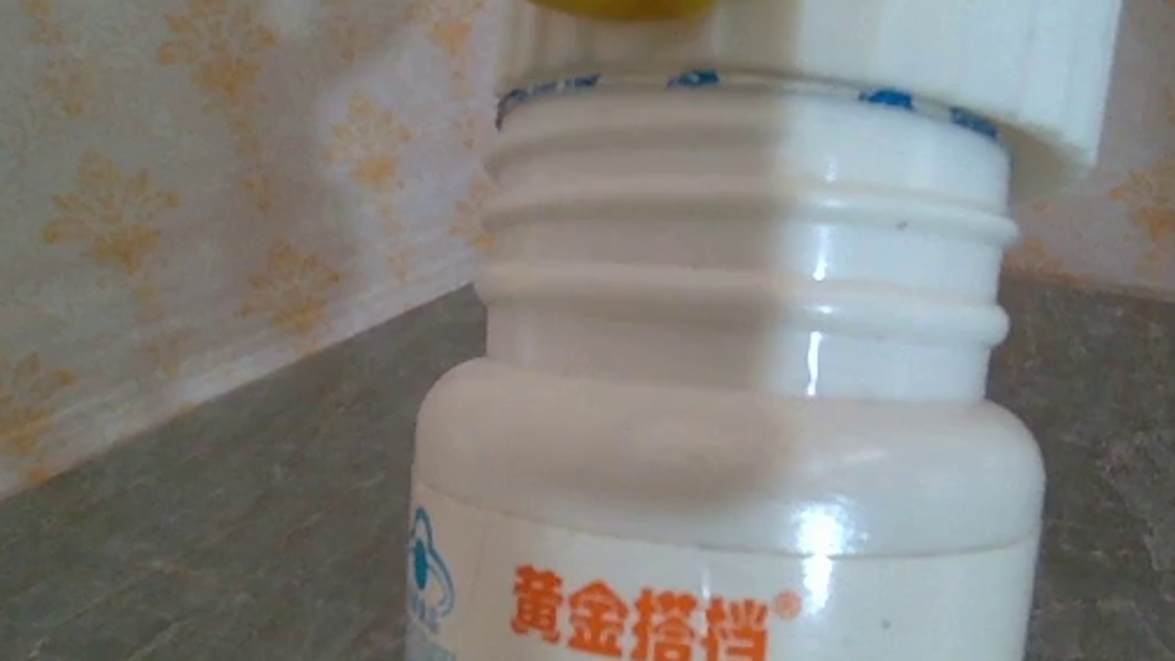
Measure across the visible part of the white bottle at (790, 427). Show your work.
Actual size ~ 4.0 cm
Edge pixels: (447, 377), (1041, 465)
Size in the image = sqrt((1041 - 447)**2 + (465 - 377)**2) = 600 px
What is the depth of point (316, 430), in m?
0.429
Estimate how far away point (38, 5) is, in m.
0.370
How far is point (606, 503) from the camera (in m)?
0.052
